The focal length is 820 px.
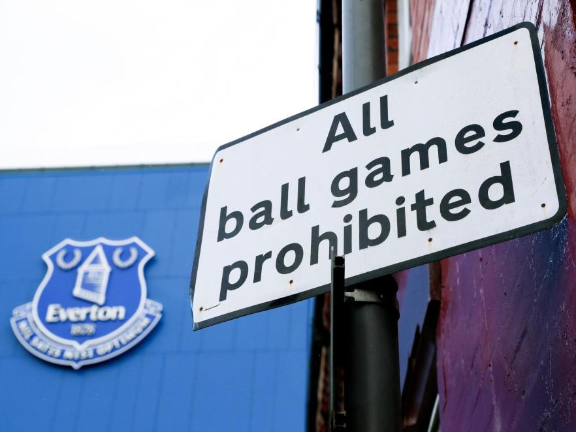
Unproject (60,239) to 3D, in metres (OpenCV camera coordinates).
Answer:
(-6.20, 0.63, 22.34)

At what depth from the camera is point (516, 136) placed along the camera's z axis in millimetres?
2195

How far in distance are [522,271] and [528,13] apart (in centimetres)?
97

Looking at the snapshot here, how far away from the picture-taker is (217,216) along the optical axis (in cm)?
279

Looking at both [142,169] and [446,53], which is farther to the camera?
[142,169]

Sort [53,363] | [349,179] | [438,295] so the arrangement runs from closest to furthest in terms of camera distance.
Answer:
[349,179] → [438,295] → [53,363]

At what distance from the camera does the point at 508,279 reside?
131 inches

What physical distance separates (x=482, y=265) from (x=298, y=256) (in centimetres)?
172

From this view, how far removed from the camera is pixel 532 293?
2.93m

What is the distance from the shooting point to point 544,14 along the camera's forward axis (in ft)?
9.39

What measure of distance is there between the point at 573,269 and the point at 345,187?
0.72 m

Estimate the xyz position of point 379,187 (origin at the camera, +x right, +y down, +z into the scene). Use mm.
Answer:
(267, -83, 2393)

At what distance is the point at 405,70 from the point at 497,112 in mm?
498

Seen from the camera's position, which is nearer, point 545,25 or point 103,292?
point 545,25

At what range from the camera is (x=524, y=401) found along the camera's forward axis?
9.91 feet

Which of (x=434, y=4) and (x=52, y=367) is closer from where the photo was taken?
(x=434, y=4)

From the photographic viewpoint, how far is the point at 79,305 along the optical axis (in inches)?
817

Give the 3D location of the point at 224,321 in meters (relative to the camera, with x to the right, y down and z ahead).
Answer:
(-0.19, 0.32, 2.50)

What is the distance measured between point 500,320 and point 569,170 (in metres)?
1.05

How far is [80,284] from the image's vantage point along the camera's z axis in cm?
2109

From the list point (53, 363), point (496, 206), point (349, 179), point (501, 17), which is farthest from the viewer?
point (53, 363)

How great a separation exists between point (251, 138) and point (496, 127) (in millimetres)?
1021

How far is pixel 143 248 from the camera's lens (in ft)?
71.0
